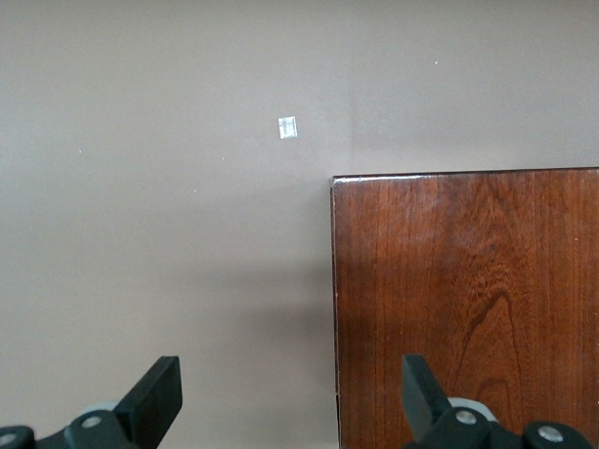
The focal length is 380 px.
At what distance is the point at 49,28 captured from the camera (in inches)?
21.84

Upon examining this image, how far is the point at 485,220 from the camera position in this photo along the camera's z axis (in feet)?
1.136

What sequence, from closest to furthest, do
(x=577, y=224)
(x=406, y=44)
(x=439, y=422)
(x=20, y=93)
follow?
(x=439, y=422) < (x=577, y=224) < (x=406, y=44) < (x=20, y=93)

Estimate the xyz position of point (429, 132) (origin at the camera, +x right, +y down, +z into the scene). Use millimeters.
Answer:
(187, -133, 543)

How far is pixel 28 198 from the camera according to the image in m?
0.584

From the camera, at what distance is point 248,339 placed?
589mm

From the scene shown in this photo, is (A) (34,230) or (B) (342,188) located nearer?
(B) (342,188)

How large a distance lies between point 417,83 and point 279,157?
22.3 centimetres

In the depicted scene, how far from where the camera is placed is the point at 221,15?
21.25 inches

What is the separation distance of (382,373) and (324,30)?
45.4cm

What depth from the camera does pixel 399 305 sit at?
358 mm

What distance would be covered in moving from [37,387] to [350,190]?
2.036ft

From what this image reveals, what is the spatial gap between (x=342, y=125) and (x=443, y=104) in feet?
0.479

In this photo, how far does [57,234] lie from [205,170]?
0.256 m

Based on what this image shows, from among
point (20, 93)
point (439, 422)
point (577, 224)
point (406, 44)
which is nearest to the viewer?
point (439, 422)

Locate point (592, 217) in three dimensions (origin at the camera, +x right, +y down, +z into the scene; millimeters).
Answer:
(270, -7, 341)

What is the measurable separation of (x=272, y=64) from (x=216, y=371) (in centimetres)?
47.4

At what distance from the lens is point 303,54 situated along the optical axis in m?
0.540

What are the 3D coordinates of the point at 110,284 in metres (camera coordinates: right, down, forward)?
(-0.295, 0.094, 0.592)

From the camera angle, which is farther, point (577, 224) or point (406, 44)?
point (406, 44)

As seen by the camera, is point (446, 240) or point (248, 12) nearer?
point (446, 240)

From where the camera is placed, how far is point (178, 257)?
582 mm

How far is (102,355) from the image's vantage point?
1.986 ft
